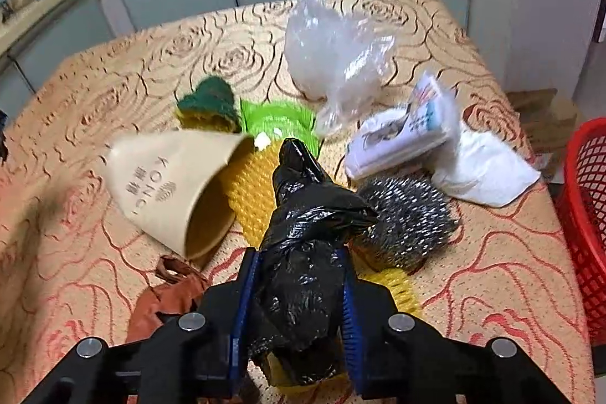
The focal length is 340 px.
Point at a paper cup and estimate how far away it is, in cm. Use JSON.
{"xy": [178, 183], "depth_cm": 19.7}
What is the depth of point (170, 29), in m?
0.459
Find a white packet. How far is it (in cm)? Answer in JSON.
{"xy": [405, 133], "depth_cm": 17.3}
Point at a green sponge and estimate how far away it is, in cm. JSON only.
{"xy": [211, 106], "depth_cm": 25.3}
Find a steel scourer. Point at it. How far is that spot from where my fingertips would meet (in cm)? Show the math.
Where the fingertips would meet: at (299, 269), depth ≈ 12.9 cm
Steel scourer: at (411, 222), depth ≈ 15.3 cm
Ahead = object depth - fingertip depth = 15.3 - 12.9 = 2.4 cm
Right of the fingertips ≈ 5.3 cm
Down from the fingertips ≈ -1.5 cm
Distance = sqrt(ahead^2 + right^2 + down^2) = sqrt(2.4^2 + 5.3^2 + (-1.5)^2) = 6.0 cm
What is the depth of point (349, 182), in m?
0.214
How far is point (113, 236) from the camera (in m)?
0.224
